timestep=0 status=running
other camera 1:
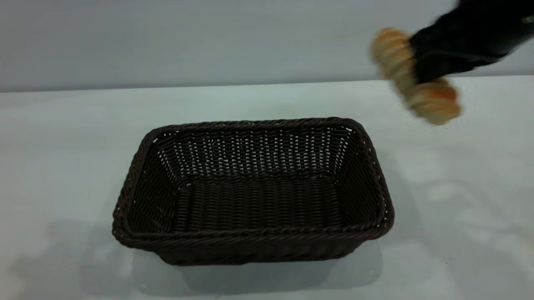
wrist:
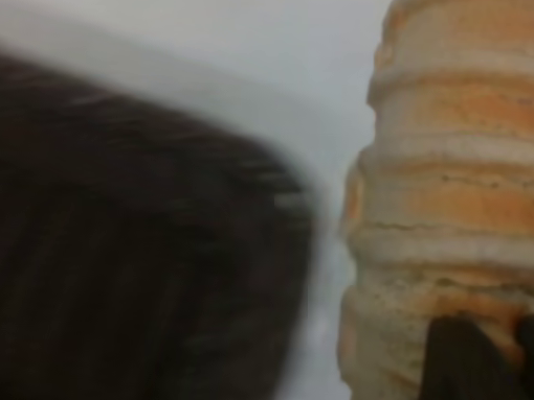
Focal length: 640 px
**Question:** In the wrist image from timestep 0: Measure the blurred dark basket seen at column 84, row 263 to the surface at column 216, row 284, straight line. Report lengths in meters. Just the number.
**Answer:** 0.070

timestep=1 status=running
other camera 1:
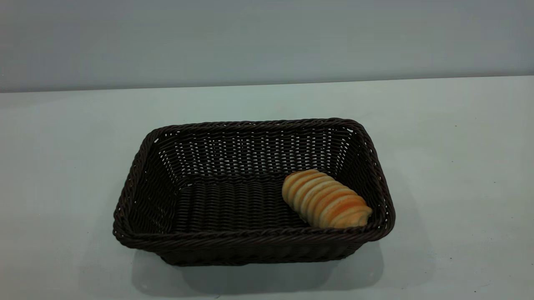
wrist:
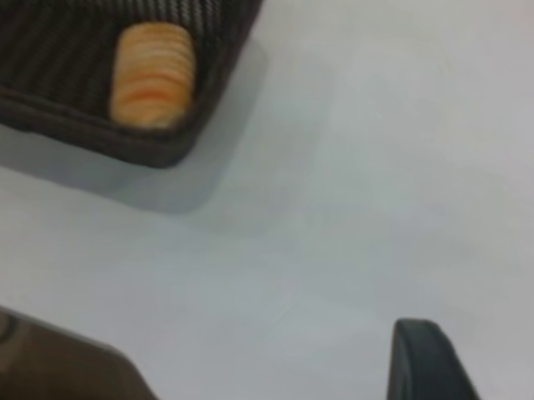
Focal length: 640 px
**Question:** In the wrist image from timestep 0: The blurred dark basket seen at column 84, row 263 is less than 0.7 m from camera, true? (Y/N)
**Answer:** Y

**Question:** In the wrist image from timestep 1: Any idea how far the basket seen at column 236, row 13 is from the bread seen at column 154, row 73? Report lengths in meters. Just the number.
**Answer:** 0.090

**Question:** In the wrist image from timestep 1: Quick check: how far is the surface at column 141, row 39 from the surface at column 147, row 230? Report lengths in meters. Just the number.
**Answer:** 0.151

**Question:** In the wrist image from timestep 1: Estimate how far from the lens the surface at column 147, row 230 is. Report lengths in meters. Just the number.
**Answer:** 0.494

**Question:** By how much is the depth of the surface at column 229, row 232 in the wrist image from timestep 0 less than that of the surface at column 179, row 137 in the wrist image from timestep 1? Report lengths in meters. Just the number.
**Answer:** 0.098

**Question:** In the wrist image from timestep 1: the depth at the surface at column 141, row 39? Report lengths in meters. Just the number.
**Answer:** 0.501

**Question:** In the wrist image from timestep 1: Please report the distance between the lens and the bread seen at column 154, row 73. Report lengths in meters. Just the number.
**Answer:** 0.463

